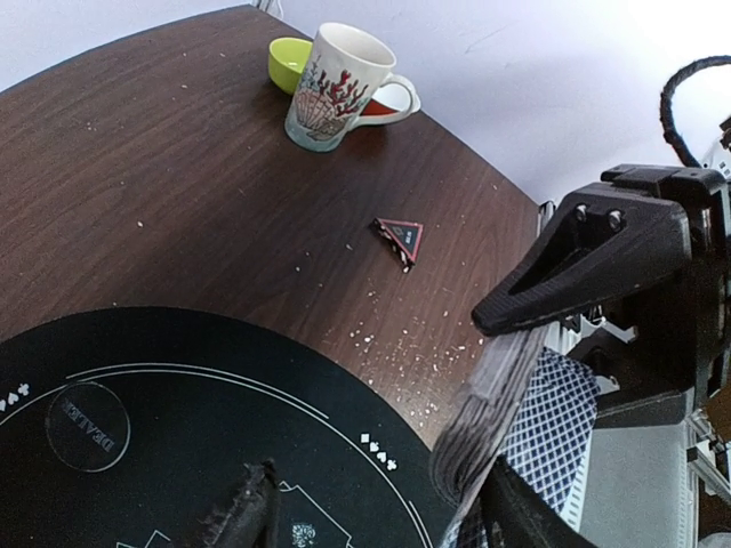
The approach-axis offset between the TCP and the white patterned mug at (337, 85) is 35.2 cm.
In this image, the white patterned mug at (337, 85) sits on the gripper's left.
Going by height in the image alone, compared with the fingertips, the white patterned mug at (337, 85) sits higher.
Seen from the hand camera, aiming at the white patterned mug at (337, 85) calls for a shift up.
